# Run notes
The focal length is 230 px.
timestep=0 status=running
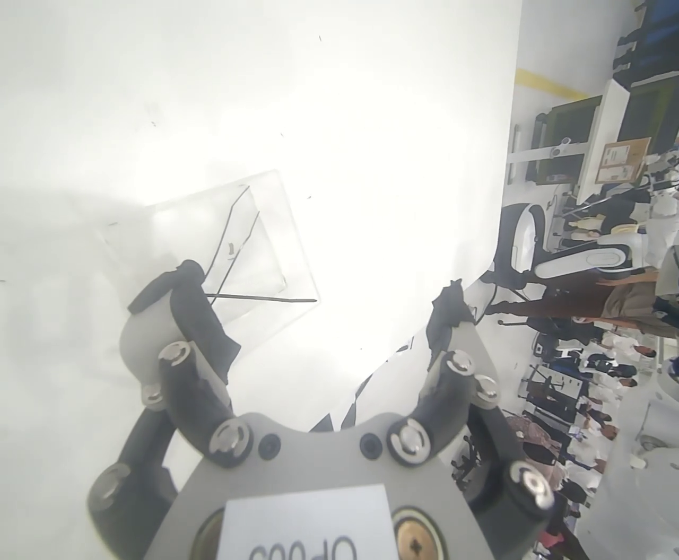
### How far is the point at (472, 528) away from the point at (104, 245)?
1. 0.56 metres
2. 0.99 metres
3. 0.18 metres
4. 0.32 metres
3

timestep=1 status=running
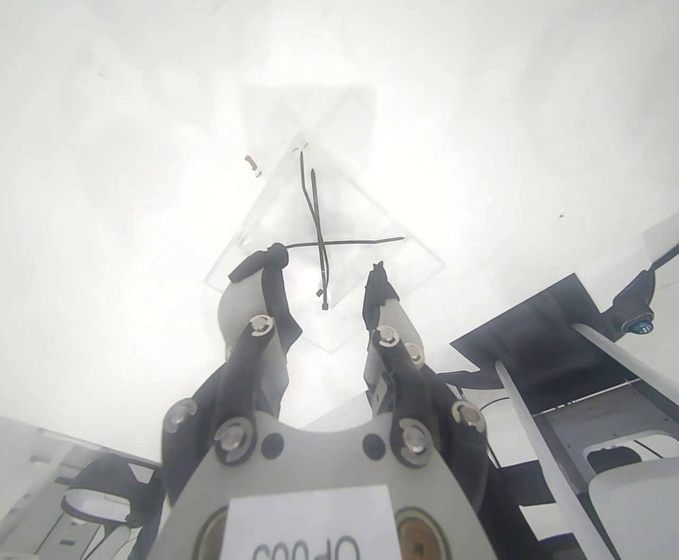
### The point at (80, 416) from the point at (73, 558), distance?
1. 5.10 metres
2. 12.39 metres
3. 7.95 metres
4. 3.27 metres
4

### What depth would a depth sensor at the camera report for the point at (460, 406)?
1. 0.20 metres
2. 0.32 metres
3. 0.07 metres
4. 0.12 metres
3

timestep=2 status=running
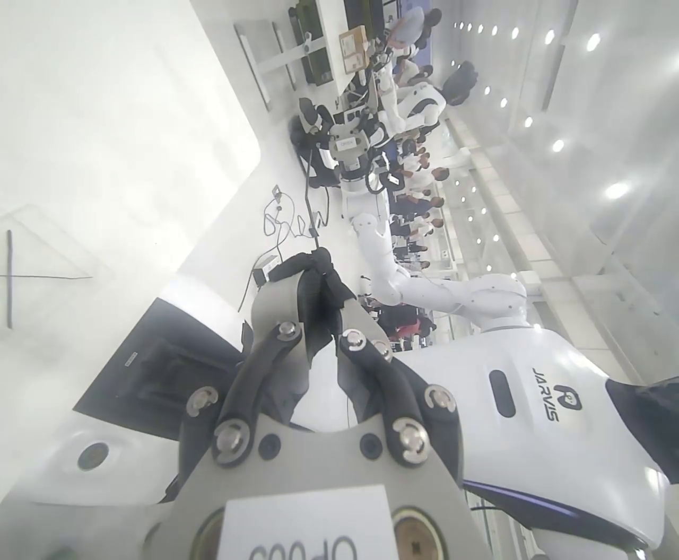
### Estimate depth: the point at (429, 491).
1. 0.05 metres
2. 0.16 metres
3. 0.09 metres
1

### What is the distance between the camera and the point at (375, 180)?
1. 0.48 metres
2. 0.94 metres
1

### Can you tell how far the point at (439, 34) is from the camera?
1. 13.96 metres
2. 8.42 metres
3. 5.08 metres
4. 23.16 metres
3

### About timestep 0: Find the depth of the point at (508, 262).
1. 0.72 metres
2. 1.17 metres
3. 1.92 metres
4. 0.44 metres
3

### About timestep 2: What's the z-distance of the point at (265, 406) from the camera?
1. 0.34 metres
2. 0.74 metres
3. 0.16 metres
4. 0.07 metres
4

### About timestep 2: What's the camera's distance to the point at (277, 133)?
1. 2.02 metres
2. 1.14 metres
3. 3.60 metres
1

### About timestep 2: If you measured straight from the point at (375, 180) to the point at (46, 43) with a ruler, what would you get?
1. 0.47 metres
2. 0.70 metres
1

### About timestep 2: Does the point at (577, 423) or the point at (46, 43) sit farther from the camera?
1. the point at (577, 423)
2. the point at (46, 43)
1

